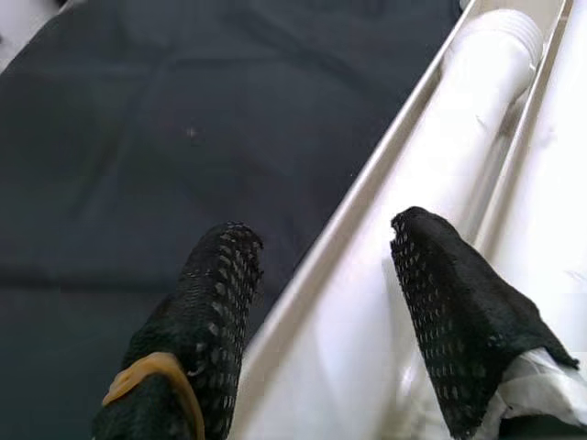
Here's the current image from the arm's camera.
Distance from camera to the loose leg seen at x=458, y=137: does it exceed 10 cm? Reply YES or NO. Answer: YES.
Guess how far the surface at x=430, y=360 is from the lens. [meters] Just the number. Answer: 0.077
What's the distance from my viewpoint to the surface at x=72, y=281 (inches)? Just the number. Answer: 7.0
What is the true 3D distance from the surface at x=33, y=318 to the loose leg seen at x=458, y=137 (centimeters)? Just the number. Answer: 20.0
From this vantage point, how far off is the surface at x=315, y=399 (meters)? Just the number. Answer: 0.095
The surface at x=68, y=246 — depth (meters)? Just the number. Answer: 0.189
